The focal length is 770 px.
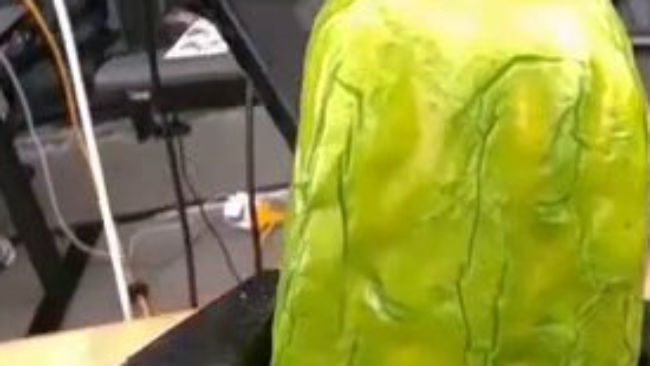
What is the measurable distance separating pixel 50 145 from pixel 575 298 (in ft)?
8.824

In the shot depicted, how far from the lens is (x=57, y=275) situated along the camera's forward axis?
6.874 feet

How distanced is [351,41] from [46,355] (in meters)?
0.593

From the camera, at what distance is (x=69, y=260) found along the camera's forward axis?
219.6 centimetres

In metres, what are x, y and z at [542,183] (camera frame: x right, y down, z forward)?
(0.020, 0.000, 0.070)

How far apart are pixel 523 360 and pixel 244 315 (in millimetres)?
31

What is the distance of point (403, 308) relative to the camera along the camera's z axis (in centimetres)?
7.3

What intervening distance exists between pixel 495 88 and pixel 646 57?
28.15 inches

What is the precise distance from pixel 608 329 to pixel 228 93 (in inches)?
27.69

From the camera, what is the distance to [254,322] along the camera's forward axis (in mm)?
84

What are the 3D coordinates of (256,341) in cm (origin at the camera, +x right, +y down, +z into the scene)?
(-0.7, 1.6, 8.0)

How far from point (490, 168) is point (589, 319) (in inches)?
0.69

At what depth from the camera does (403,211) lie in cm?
7.2

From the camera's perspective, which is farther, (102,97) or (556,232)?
(102,97)

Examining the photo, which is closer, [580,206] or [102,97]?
[580,206]

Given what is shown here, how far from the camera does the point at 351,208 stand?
0.073 meters

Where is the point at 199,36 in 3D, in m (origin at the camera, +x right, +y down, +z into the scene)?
(-0.128, -0.151, 0.789)

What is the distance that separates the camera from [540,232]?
71 mm

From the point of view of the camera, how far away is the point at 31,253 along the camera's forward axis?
2.054m

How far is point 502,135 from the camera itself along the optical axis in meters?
0.070
